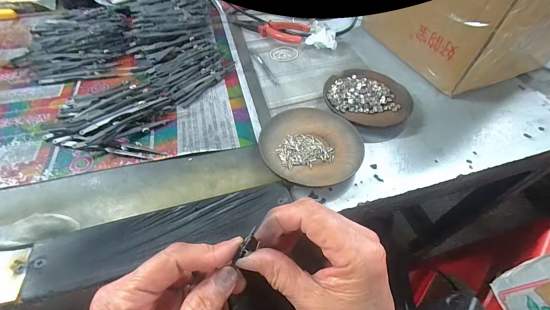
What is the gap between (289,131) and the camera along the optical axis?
12.33 inches

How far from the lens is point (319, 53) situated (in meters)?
0.44

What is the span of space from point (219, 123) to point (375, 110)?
206mm

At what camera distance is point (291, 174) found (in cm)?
27.2

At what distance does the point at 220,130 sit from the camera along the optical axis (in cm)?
32.0

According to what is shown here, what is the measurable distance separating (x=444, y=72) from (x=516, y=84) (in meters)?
0.14

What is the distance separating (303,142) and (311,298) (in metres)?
0.18

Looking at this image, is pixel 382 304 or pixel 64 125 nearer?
pixel 382 304

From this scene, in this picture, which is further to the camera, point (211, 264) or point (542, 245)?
point (542, 245)

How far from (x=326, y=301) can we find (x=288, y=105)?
25.9 cm

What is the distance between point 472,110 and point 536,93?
0.12 meters

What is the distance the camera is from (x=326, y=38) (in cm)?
42.6

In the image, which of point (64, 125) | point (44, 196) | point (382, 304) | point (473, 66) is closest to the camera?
point (382, 304)

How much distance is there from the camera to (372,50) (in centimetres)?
44.8

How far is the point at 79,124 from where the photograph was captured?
0.963ft

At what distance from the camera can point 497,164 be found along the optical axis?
0.30 metres

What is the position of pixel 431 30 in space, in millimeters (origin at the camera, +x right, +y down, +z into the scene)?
(220, -174, 361)

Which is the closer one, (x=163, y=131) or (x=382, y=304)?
(x=382, y=304)

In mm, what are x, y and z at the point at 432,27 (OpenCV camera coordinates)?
(220, -177, 358)

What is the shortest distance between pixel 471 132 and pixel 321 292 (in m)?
0.31

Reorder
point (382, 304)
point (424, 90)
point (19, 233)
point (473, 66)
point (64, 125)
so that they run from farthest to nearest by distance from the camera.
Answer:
point (424, 90) > point (473, 66) > point (64, 125) > point (19, 233) > point (382, 304)

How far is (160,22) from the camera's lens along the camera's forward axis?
38.7cm

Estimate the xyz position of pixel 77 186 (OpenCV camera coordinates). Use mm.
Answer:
(-205, 33, 266)
